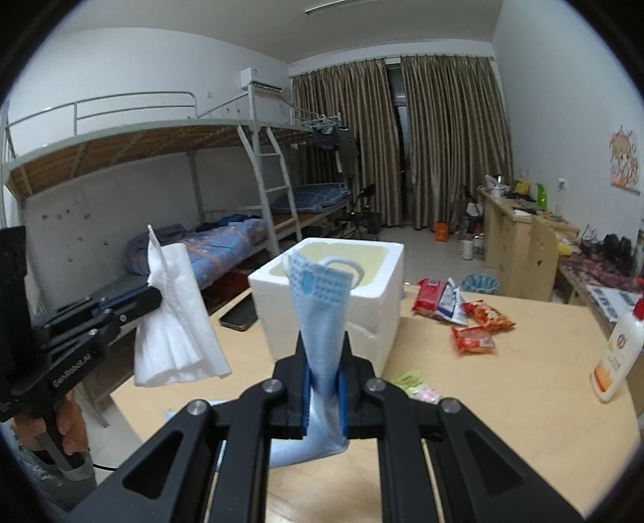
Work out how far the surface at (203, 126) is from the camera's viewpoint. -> 1.34 m
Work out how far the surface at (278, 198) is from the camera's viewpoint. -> 3.38 m
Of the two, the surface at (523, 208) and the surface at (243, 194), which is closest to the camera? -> the surface at (523, 208)
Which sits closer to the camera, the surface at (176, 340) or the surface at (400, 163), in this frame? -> the surface at (176, 340)
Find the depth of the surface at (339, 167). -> 3.17 m
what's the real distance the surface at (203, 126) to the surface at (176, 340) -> 1.76 m
